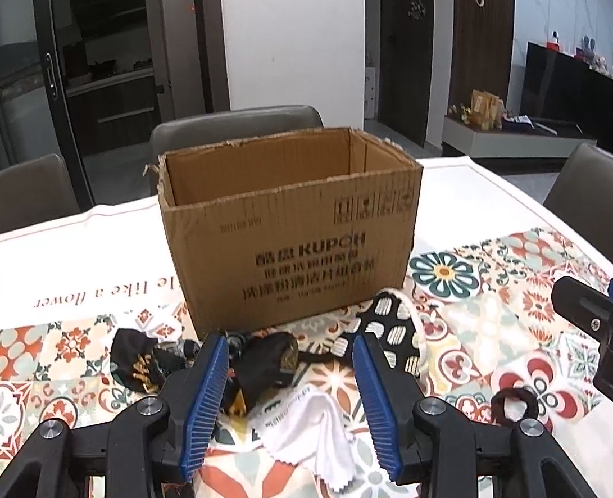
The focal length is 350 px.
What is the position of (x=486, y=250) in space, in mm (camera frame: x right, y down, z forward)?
(258, 1, 447)

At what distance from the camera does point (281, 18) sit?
113.4cm

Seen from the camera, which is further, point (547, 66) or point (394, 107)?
point (394, 107)

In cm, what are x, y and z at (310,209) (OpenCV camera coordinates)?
(0.3, -3.2, 27.7)

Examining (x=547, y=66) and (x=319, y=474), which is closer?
(x=319, y=474)

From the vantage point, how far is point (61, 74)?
3.497 feet

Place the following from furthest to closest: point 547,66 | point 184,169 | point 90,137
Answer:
1. point 90,137
2. point 547,66
3. point 184,169

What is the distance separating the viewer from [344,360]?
0.971 ft

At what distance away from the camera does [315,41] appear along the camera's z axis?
122.3 cm

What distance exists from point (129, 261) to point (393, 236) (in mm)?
350

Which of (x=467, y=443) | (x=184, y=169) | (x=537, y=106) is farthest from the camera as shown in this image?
(x=537, y=106)

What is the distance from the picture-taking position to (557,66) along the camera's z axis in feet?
7.03

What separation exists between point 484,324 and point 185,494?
332mm

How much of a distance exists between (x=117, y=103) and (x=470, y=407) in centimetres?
342.9

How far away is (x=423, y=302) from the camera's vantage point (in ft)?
1.21

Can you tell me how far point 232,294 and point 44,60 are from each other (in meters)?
1.48

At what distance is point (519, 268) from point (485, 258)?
0.05 metres

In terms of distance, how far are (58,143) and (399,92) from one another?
2.92 metres

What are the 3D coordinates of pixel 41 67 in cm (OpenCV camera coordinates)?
(-109.9, -77.4, 98.3)

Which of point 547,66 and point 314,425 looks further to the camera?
point 547,66

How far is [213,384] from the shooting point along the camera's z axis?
97mm

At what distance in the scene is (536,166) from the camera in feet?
8.06

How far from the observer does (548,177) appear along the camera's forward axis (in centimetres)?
244.1
